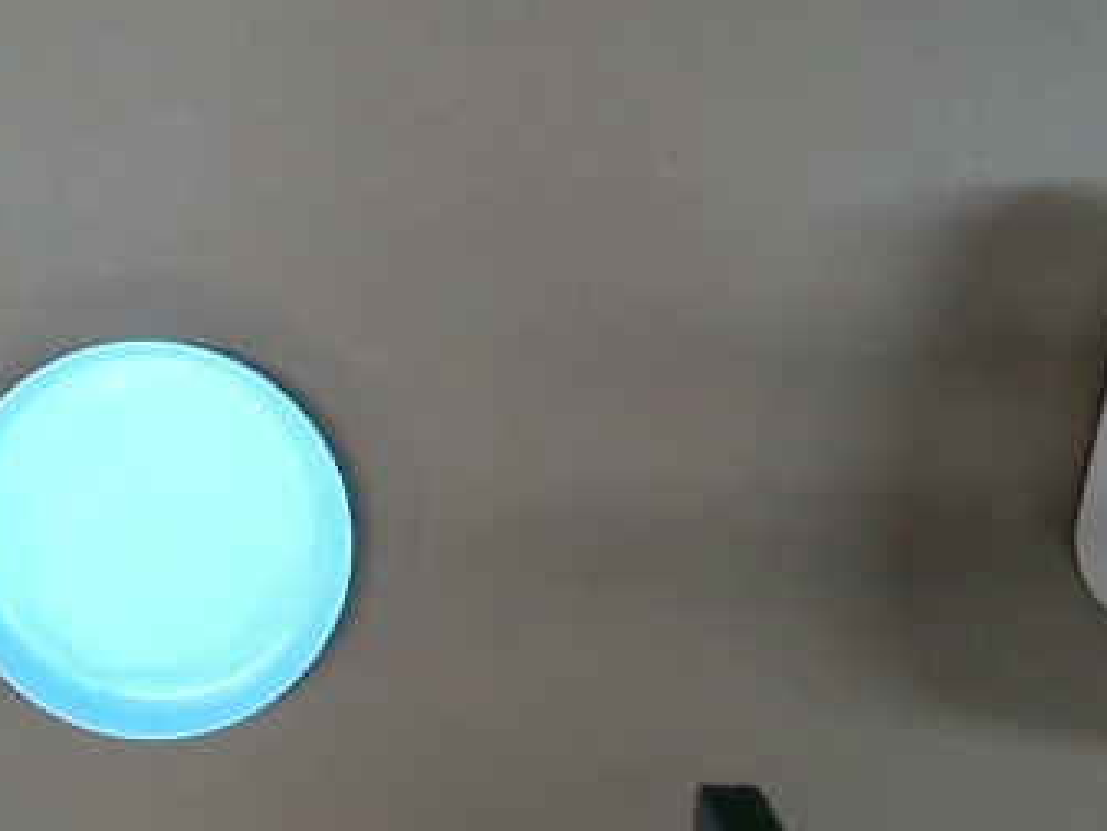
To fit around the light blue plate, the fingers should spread 18.5 centimetres.
